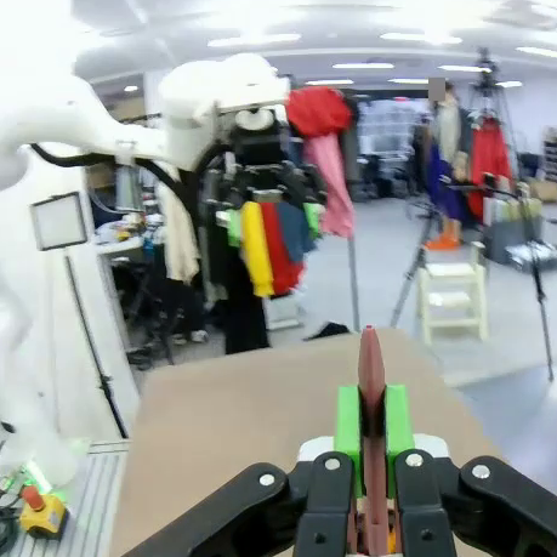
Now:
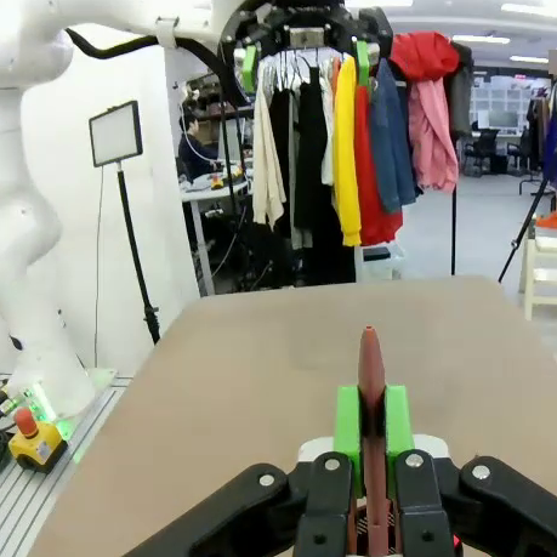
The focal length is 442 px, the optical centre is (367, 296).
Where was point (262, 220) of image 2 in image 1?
[177, 276]
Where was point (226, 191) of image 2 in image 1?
[134, 243]
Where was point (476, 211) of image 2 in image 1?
[368, 239]
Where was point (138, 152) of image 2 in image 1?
[84, 240]
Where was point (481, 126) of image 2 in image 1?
[365, 152]
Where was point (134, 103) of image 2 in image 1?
[76, 194]
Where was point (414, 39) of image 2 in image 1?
[308, 97]
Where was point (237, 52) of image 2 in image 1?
[221, 212]
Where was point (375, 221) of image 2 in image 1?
[283, 271]
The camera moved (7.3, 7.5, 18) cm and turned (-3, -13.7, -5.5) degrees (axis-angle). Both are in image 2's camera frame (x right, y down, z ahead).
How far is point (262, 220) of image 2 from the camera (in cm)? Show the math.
Same point in image 1: (177, 276)
Lens distortion: too large to triangulate
Depth ≈ 180.0 cm
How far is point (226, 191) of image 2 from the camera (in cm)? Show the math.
Same point in image 1: (134, 243)
Lens distortion: too large to triangulate
Depth ≈ 257.5 cm
